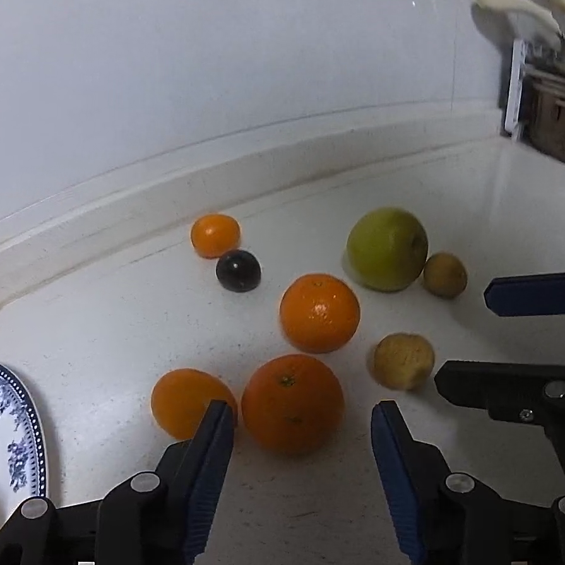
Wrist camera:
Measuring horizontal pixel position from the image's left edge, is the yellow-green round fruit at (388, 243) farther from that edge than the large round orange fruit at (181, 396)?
Yes.
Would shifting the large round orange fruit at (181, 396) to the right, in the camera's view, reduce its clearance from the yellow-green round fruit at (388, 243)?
Yes.
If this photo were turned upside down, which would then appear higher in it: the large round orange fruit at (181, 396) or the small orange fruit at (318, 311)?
The large round orange fruit.
